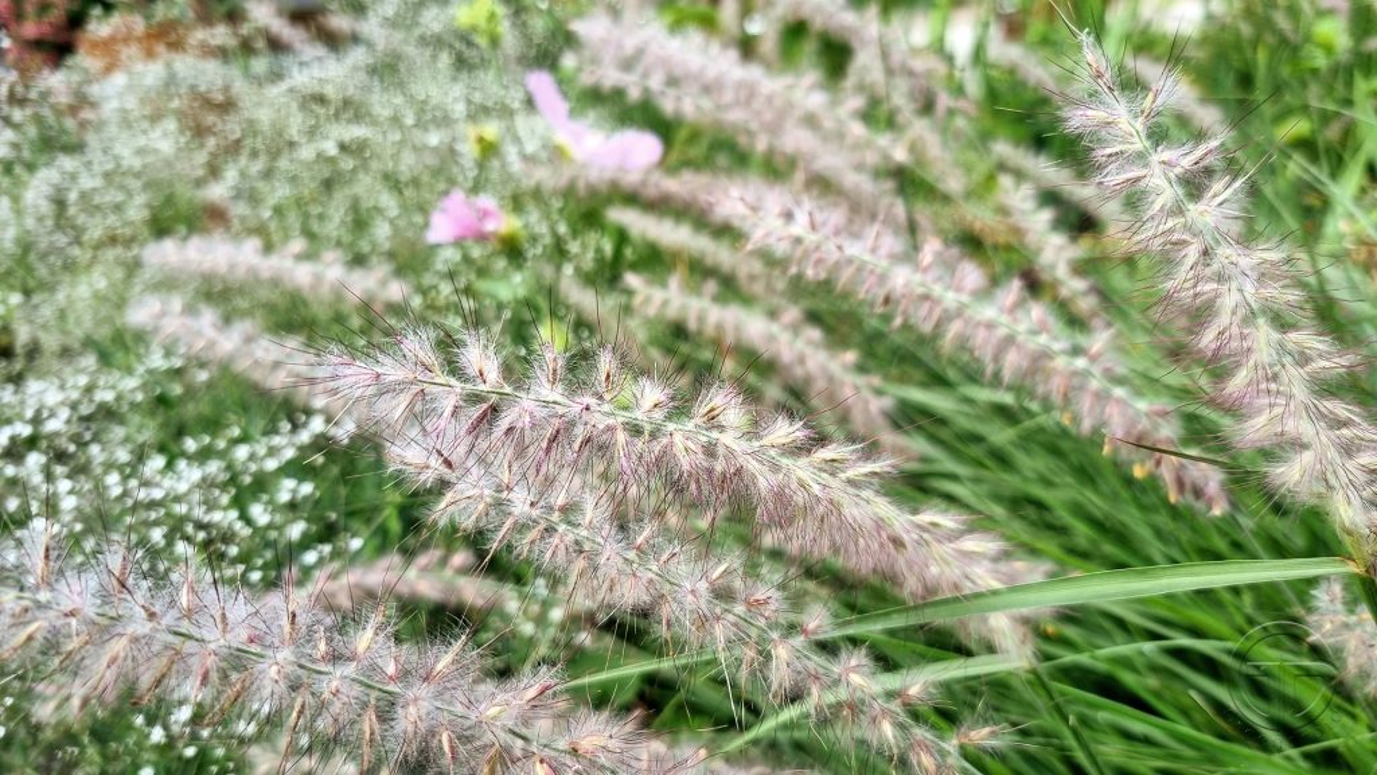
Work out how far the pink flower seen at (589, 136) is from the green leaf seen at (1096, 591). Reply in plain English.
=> Around 0.27 metres.
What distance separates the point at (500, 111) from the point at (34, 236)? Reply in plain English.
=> Around 0.17 metres, point to point.
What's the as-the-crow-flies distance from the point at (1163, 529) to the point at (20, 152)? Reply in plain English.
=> 0.40 metres or so.
